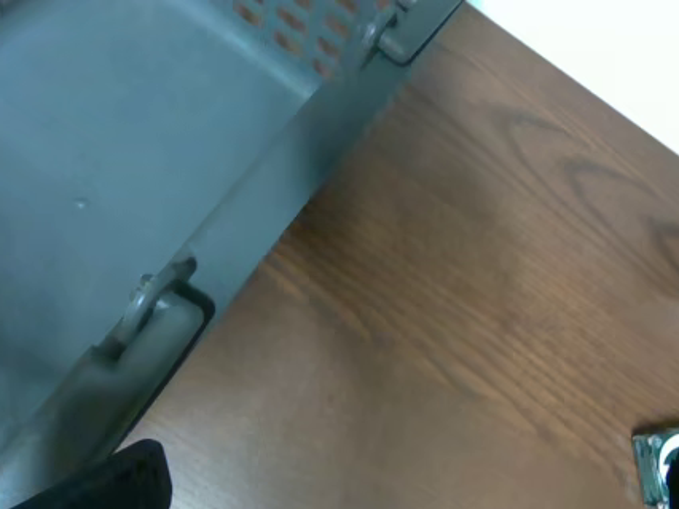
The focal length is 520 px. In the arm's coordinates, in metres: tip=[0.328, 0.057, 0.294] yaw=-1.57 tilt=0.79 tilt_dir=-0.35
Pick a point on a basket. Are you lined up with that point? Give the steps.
Basket: at (93, 192)
Spot straight below the gripper: (275, 443)
Error right in the picture ≈ -0.142 m
Error up in the picture ≈ 0.172 m
Picture right, in the arm's axes = (cos(yaw), sin(yaw)) = (cos(-1.57), sin(-1.57)) = (0.001, -1.000)
Picture up, in the arm's axes = (-sin(yaw), cos(yaw)) = (1.000, 0.001)
Move = error right × picture right + error up × picture up = -0.142 × (0.001, -1.000) + 0.172 × (1.000, 0.001) = (0.172, 0.142) m
New position = tip + move = (0.328, 0.057) + (0.172, 0.142) = (0.500, 0.199) m
Distance to move = √(0.172² + 0.142²) = 0.223 m
Lined up (within 0.02 m)? 0.223 ≥ 0.02, so no
